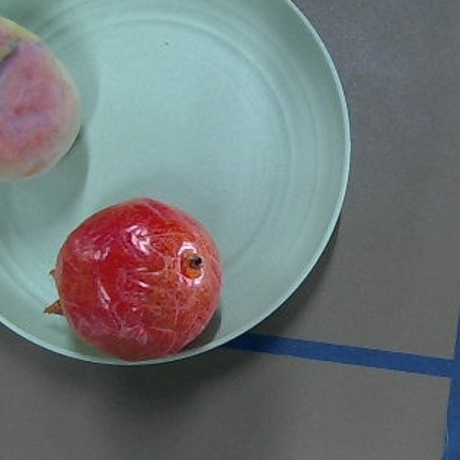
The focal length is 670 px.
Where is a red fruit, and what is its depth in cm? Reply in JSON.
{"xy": [137, 275], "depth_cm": 30.6}
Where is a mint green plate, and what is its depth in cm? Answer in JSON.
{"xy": [208, 82], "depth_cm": 38.5}
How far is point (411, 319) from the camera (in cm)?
37.7
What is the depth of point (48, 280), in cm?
37.5
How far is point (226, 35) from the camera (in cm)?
38.3
